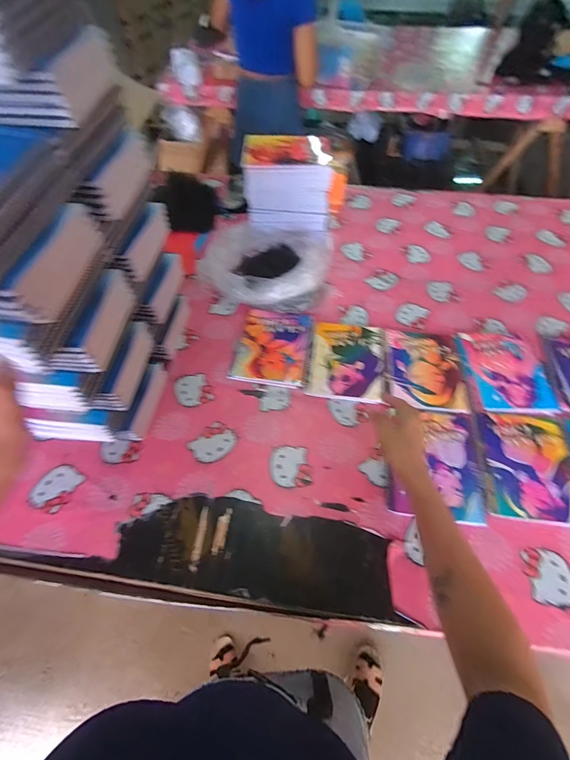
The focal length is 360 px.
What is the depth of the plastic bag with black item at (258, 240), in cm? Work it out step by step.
Opposite edges: (201, 257), (326, 277)
Actual size ≈ 31.5 cm
Size in the image = √((326 - 201)² + (277 - 257)²) = 127 px
Depth = focal length · actual size / size in the image = 360 · 31.5 / 127 = 89.3 cm
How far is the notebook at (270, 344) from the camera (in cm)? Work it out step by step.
Opposite edges: (235, 350), (308, 360)
Actual size ≈ 16.5 cm
Size in the image = √((308 - 235)² + (360 - 350)²) = 74 px
Depth = focal length · actual size / size in the image = 360 · 16.5 / 74 = 80.3 cm
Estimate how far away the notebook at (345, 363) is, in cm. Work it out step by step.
Opposite edges: (309, 363), (385, 364)
Actual size ≈ 16.4 cm
Size in the image = √((385 - 309)² + (364 - 363)²) = 76 px
Depth = focal length · actual size / size in the image = 360 · 16.4 / 76 = 77.7 cm
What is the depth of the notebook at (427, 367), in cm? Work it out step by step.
Opposite edges: (387, 381), (464, 382)
Actual size ≈ 16.3 cm
Size in the image = √((464 - 387)² + (382 - 381)²) = 77 px
Depth = focal length · actual size / size in the image = 360 · 16.3 / 77 = 76.2 cm
